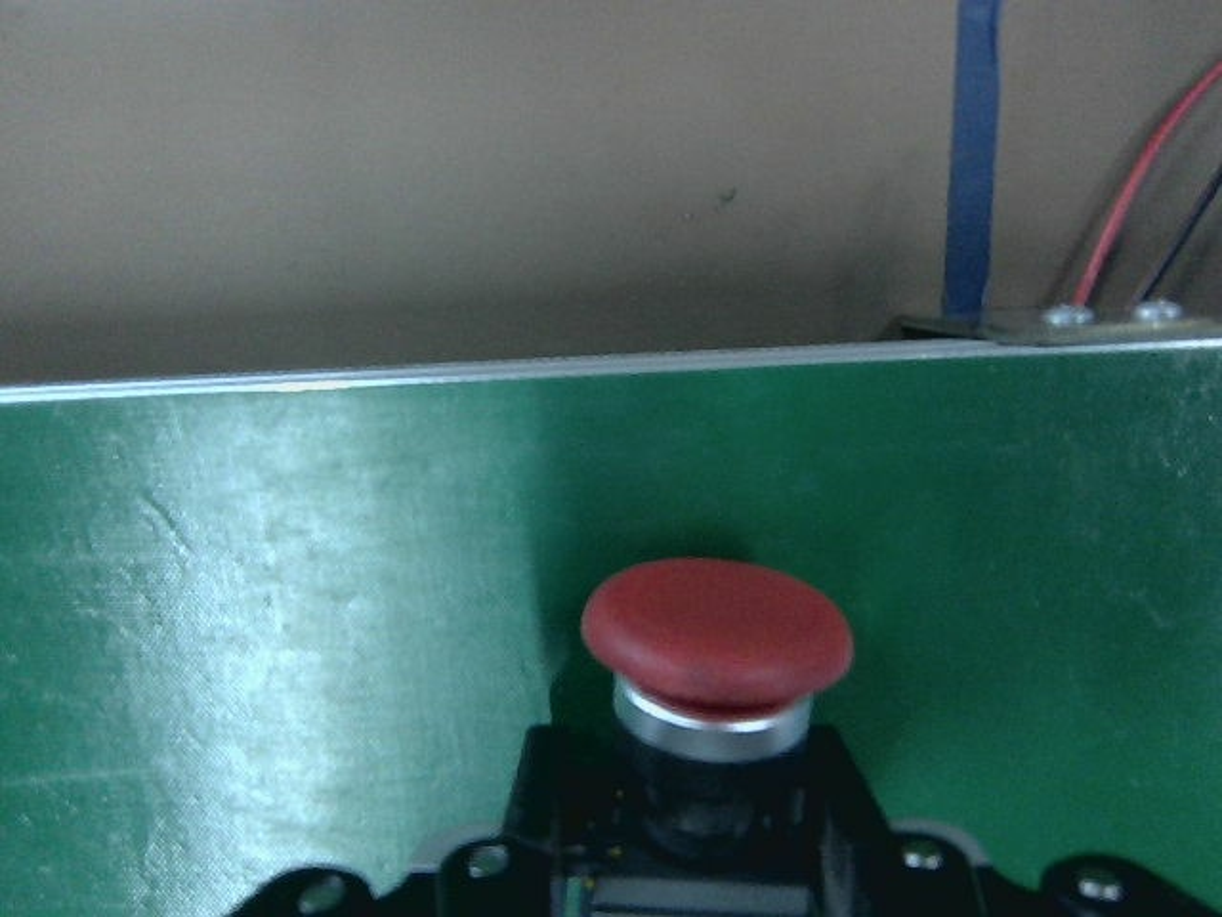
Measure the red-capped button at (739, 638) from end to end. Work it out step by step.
Real span ~ 4.0 cm
Endpoints: (585, 638), (850, 638)
Apparent span = 850 - 585 = 265 px
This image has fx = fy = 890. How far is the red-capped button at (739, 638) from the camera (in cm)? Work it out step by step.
Distance from the camera = focal length * real span / apparent span = 890 * 4.0 / 265 = 13.4 cm
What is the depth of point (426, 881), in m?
0.113
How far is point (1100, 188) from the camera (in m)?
0.202
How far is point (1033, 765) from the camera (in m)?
0.158
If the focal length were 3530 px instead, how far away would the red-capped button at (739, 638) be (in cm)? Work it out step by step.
Distance from the camera = focal length * real span / apparent span = 3530 * 4.0 / 265 = 53.3 cm
